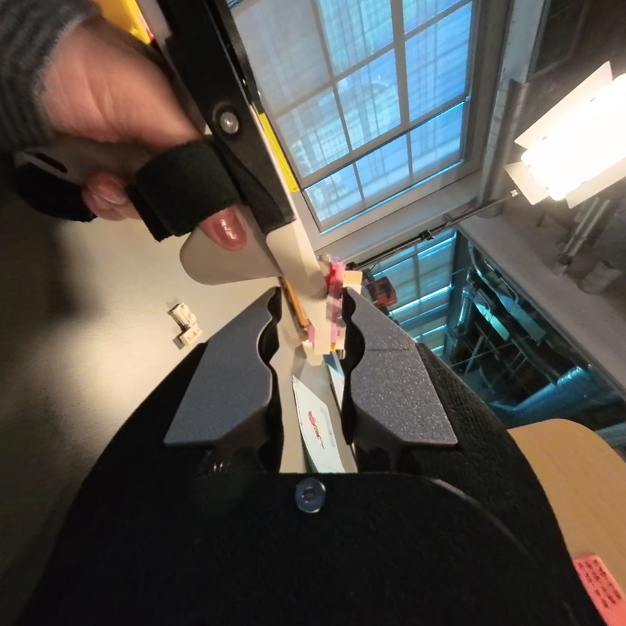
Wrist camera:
1. If you measured straight from pixel (368, 273) to the assembly at (333, 305) with a ruler, what would you get?
Options: 1995 mm | 478 mm | 4077 mm | 976 mm
4077 mm
2. Next, the distance between pixel (383, 80) and pixel (421, 6).
Options: 525 mm | 950 mm
525 mm
3. Depth reading at the assembly at (333, 305)?
Options: 144 mm | 69 mm
144 mm
4. which is nearer, pixel (383, 80) or pixel (10, 493)
Options: pixel (383, 80) | pixel (10, 493)
pixel (10, 493)
5. Which is nearer to us in this shot, pixel (251, 372) or pixel (119, 579)?
Options: pixel (251, 372) | pixel (119, 579)
pixel (119, 579)
6. Pixel (421, 6) or pixel (59, 224), which one's closer?
Options: pixel (59, 224) | pixel (421, 6)
pixel (59, 224)
